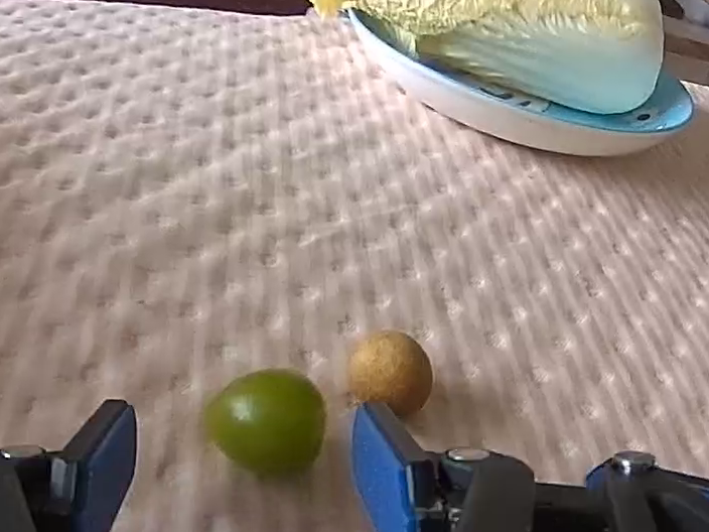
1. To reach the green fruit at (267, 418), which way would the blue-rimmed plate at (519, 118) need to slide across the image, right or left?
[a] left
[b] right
[a]
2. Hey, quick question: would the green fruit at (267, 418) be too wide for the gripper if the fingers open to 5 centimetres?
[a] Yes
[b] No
[b]
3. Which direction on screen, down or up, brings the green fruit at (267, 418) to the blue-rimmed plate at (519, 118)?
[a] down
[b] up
[b]
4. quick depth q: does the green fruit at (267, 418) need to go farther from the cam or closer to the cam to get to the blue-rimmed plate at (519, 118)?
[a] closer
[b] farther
[b]
